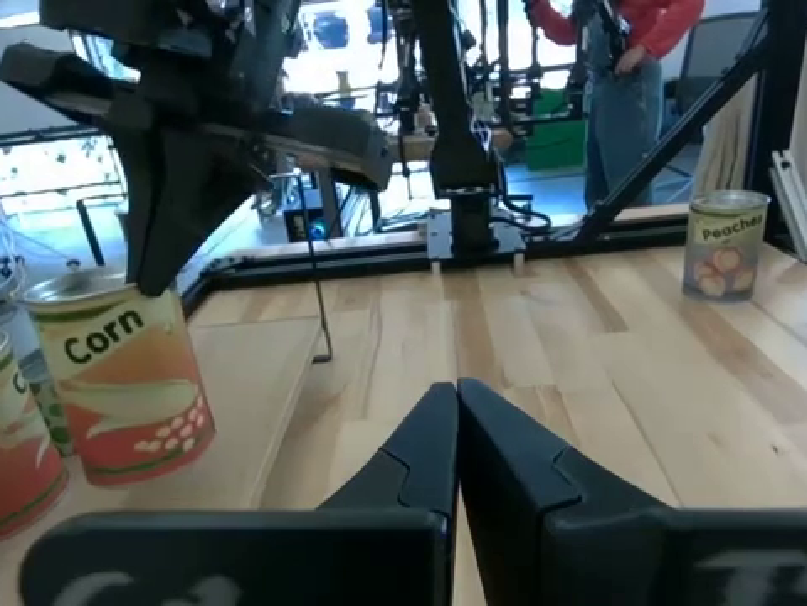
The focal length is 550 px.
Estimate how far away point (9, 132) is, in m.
3.47
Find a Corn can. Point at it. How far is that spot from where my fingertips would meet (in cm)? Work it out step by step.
Where the fingertips would meet: pixel (452, 403), depth ≈ 11.0 cm
Corn can: pixel (115, 339), depth ≈ 26.0 cm
Forward = object depth − fingertip depth = 26.0 − 11.0 = 15.0 cm
Right of the fingertips ≈ -14.8 cm
Down from the fingertips ≈ -0.4 cm
Straight-line distance = √(forward² + right² + down²) = √(15.0² + (-14.8)² + (-0.4)²) = 21.1 cm
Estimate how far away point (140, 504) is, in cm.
30.3
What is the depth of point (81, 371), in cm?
26.0
